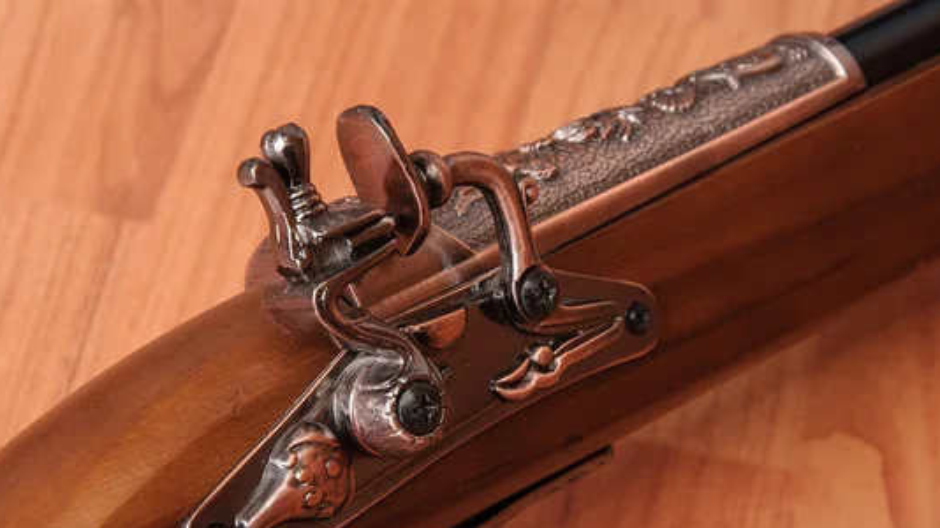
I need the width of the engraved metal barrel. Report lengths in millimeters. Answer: 19
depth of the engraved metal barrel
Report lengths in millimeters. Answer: 491
